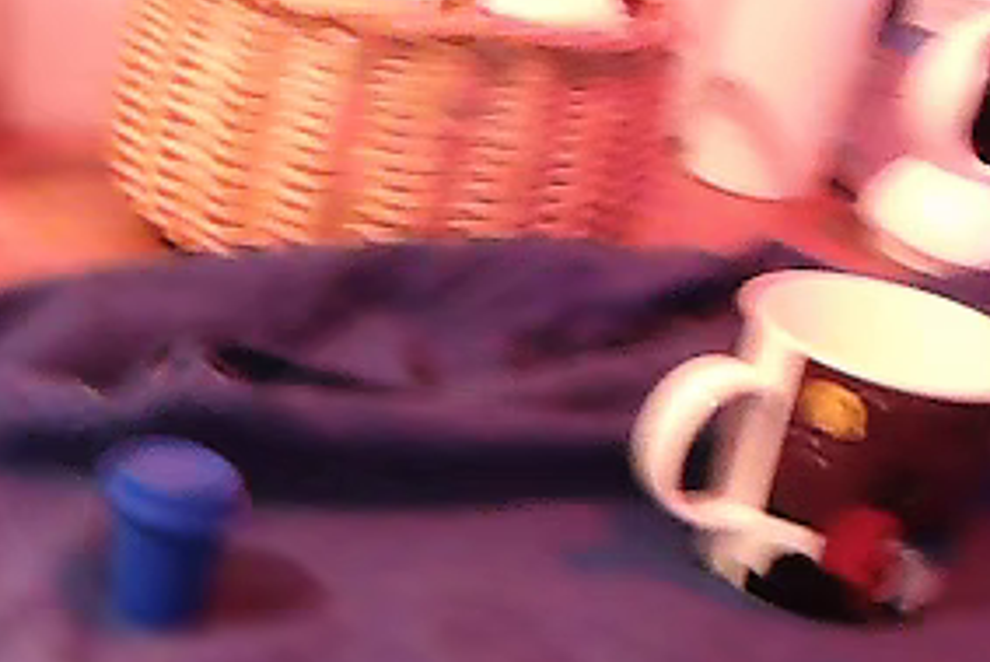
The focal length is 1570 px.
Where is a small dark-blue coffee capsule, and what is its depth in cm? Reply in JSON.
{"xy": [169, 530], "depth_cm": 39.1}
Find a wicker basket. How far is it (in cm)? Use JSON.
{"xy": [390, 61], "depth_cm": 55.3}
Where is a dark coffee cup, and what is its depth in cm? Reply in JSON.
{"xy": [869, 443], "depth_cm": 43.5}
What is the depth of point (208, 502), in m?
0.393
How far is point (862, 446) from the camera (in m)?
0.436
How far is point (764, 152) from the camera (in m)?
0.817
